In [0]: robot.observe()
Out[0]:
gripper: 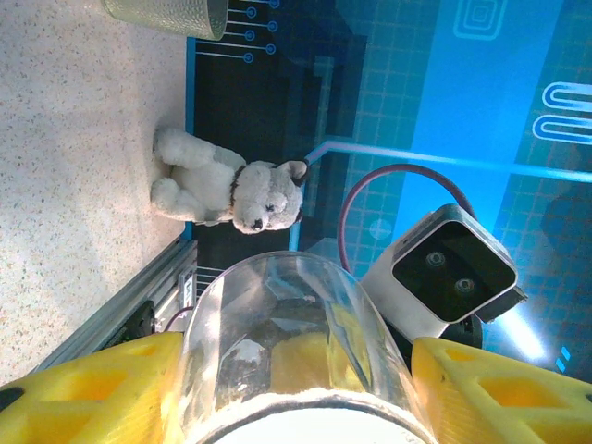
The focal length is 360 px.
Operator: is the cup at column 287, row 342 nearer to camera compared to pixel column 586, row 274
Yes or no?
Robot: Yes
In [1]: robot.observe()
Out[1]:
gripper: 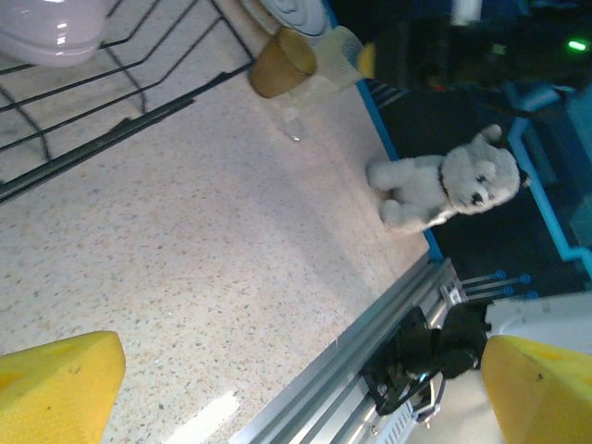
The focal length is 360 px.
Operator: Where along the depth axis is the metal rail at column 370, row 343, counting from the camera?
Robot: The camera's distance to the metal rail at column 370, row 343 comes out to 509 millimetres.
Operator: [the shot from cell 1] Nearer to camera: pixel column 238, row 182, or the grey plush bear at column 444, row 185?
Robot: Checking pixel column 238, row 182 against the grey plush bear at column 444, row 185, the one with less depth is pixel column 238, row 182.
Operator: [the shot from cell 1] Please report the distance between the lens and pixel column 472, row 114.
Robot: From the lens, pixel column 472, row 114 is about 692 millimetres away.
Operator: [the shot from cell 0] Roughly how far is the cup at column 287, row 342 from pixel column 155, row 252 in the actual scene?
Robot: The segment joining the cup at column 287, row 342 and pixel column 155, row 252 has a length of 537 millimetres.
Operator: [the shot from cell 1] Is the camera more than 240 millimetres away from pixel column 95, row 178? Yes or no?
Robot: Yes
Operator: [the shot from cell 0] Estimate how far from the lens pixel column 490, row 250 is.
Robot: The depth of pixel column 490, row 250 is 158 millimetres.
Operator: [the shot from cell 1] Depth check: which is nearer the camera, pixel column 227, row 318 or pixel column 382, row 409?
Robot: From the camera's viewpoint, the closer of pixel column 227, row 318 and pixel column 382, row 409 is pixel column 227, row 318.
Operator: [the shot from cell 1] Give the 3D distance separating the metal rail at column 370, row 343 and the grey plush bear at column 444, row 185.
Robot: Measured in 3D, the distance from the metal rail at column 370, row 343 to the grey plush bear at column 444, row 185 is 274 millimetres.
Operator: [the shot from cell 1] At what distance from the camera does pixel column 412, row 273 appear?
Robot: Along the camera's viewing axis, pixel column 412, row 273 is 662 millimetres out.
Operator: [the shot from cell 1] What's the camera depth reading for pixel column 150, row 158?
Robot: The photo places pixel column 150, row 158 at a depth of 363 millimetres.
